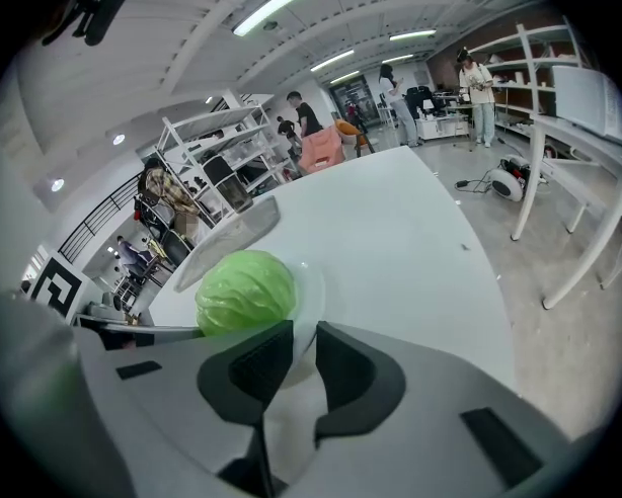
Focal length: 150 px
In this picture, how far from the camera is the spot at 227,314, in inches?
The spot at 227,314 sits about 4.1 in away.
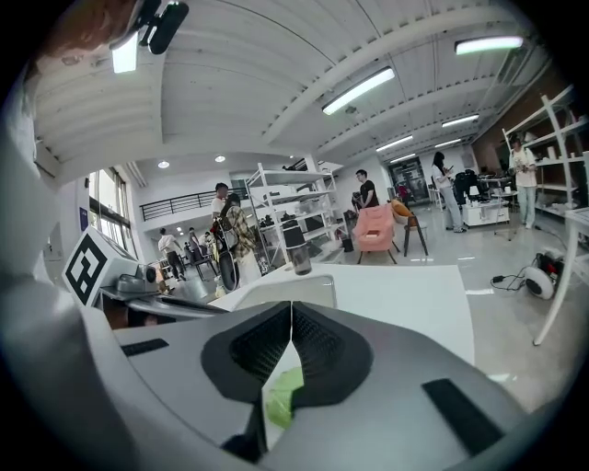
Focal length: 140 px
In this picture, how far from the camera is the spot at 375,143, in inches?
The spot at 375,143 sits about 158.5 in away.
